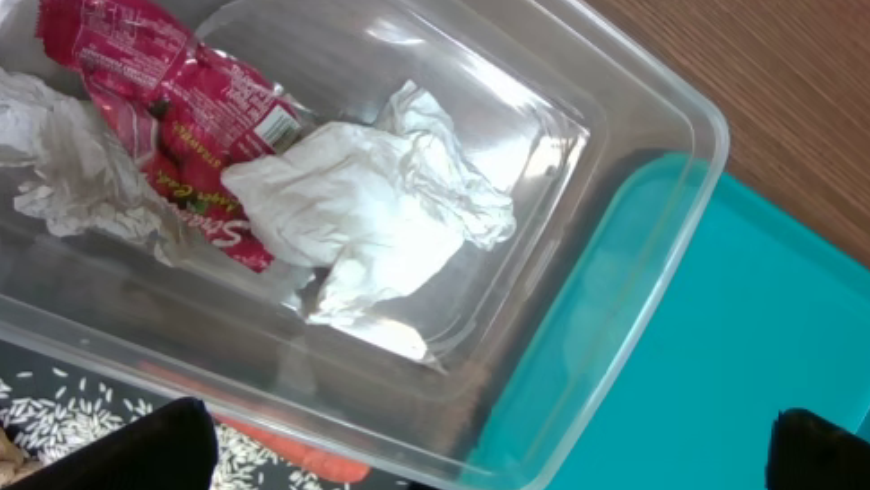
Q: My camera shows the wrapper located at column 169, row 97; should I move up or down in this frame to point straight at it?
A: up
Q: What is the forward (approach-axis) distance from the jaw tips to the wrapper located at column 169, row 97? Measure in cm.
A: 17.1 cm
Q: How far do I shift left or right to line up with the wrapper located at column 169, row 97? Measure in cm.
A: left 13.6 cm
